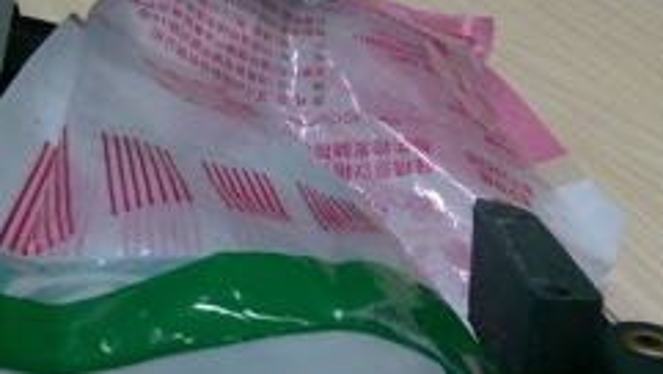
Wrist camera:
1. What is the Euclidean distance between the surface at (636,59) and the surface at (653,81)?
2.2 centimeters
2. What's the range from the camera to the surface at (623,34)?
37.2 centimeters
3. How far is the surface at (177,9) from me, looking through this camera?
14.6 centimeters
4. What's the distance between the surface at (177,9) and the surface at (537,15)?
30.9 centimeters
5. When you look at this picture and think about how far things are from the camera, which would you say is nearer, the surface at (524,56) or the surface at (590,136)?
the surface at (590,136)
6. What's the straight distance from the surface at (623,34) over to the surface at (524,56)?
7.1 centimeters
7. How far from the camera would you say the surface at (636,59) is?
35.6 centimeters
8. depth of the surface at (537,15)
39.1 centimeters
